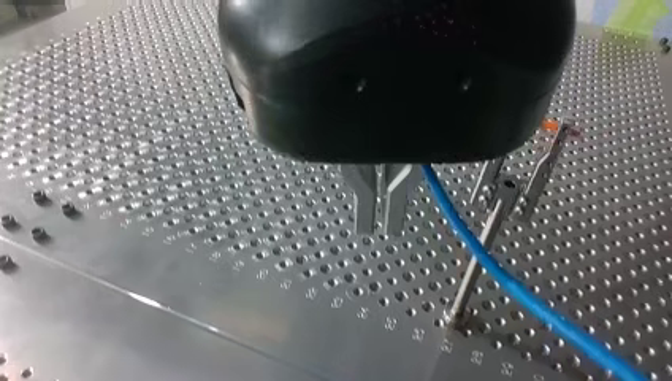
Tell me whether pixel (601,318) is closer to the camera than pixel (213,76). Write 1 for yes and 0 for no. 1
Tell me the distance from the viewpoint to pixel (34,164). 16.7 inches
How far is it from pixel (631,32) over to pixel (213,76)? 25.3 inches
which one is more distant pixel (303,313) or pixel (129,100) pixel (129,100)
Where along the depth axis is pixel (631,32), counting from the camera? 29.6 inches
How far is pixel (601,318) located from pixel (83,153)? 17.8 inches
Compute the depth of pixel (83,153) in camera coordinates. 17.3 inches
